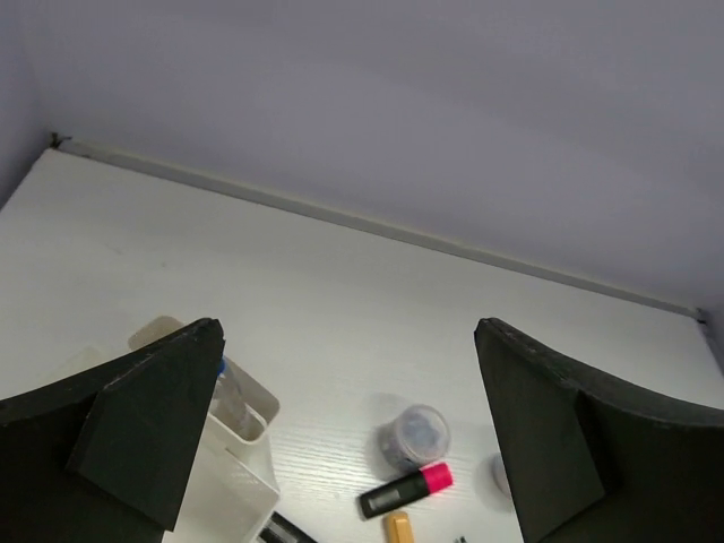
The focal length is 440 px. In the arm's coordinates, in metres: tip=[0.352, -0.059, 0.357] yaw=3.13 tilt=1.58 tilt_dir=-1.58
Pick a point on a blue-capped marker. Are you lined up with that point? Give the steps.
Blue-capped marker: pixel (231, 402)
Spot straight below the gripper: (232, 521)
Offset right in the picture: about -0.026 m
Offset up in the picture: about 0.058 m
Picture right, in the arm's axes = (cos(yaw), sin(yaw)) = (cos(3.13), sin(3.13)) = (-1.000, 0.012)
Picture up, in the arm's axes = (-sin(yaw), cos(yaw)) = (-0.012, -1.000)
Move = offset right * picture right + offset up * picture up = -0.026 * (-1.000, 0.012) + 0.058 * (-0.012, -1.000) = (0.025, -0.058) m
New position = tip + move = (0.352, -0.059) + (0.025, -0.058) = (0.377, -0.117) m
Length of the move = sqrt(0.025^2 + (-0.058)^2) = 0.063 m
Lined up (within 0.02 m)? 0.063 >= 0.02, so no
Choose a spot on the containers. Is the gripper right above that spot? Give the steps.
Containers: pixel (226, 475)
Spot straight below the gripper: (232, 521)
Offset right in the picture: about -0.015 m
Offset up in the picture: about 0.027 m
Picture right, in the arm's axes = (cos(yaw), sin(yaw)) = (cos(3.13), sin(3.13)) = (-1.000, 0.012)
Picture up, in the arm's axes = (-sin(yaw), cos(yaw)) = (-0.012, -1.000)
Move = offset right * picture right + offset up * picture up = -0.015 * (-1.000, 0.012) + 0.027 * (-0.012, -1.000) = (0.015, -0.027) m
New position = tip + move = (0.352, -0.059) + (0.015, -0.027) = (0.367, -0.086) m
Length of the move = sqrt(0.015^2 + (-0.027)^2) = 0.031 m
Lined up (within 0.02 m)? 0.031 >= 0.02, so no
